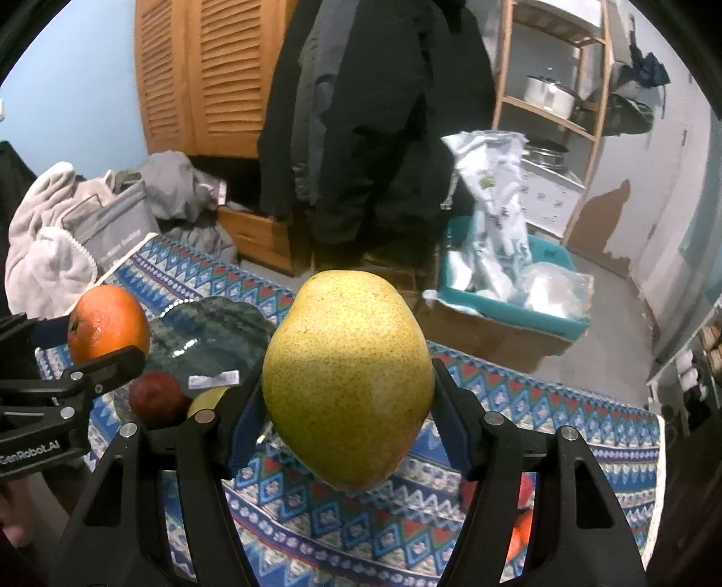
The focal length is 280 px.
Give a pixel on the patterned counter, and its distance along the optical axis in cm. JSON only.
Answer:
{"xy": [316, 519], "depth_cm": 19.7}

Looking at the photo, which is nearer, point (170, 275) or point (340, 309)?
point (340, 309)

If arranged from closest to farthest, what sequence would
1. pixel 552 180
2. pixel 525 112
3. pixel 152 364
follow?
pixel 152 364, pixel 552 180, pixel 525 112

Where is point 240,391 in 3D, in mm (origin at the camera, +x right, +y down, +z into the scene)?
(-37, 34, 86)

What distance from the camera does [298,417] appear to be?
0.251 ft

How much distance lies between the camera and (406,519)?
8.30 inches

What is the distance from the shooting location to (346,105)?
42.6 cm

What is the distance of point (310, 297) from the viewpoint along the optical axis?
9.7 cm

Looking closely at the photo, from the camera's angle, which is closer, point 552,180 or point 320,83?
point 320,83

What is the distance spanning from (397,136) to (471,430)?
52.7cm

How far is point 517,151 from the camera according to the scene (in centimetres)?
46.1

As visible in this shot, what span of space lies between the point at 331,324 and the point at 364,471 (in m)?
0.05

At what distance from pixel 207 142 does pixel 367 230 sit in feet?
1.98

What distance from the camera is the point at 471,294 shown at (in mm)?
465

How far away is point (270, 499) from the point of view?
0.706 ft

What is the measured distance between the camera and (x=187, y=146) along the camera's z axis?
0.76 meters

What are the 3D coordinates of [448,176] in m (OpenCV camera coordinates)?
(0.201, -0.232, 0.504)

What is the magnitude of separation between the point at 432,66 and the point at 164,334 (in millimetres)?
658
